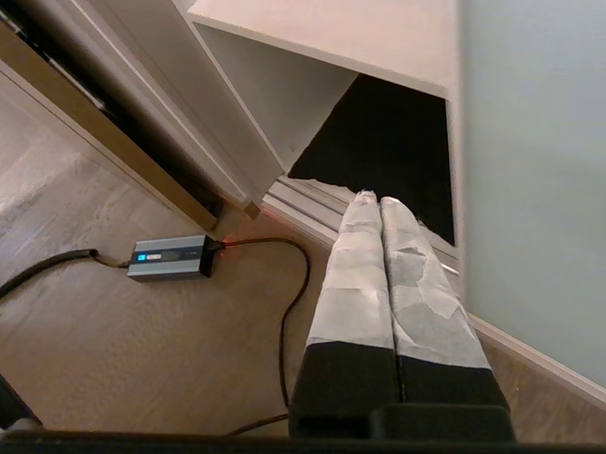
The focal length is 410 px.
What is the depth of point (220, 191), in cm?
112.3
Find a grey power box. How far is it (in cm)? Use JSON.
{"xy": [175, 258], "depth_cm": 107.9}
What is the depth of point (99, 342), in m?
1.08
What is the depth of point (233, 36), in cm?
77.0
